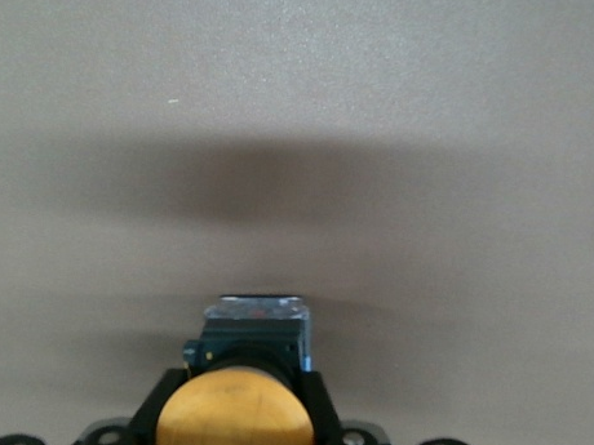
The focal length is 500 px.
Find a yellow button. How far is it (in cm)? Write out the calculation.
Position in the image: (234, 432)
Endpoints: (156, 443), (313, 443)
Size in the image = 313 − 156 = 157 px
Actual size ≈ 3.8 cm
Distance from the camera = focal length × actual size / size in the image = 500 × 3.8 / 157 = 12.1 cm
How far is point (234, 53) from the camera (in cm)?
17.6
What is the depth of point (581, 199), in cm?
18.4
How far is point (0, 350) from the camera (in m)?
0.203
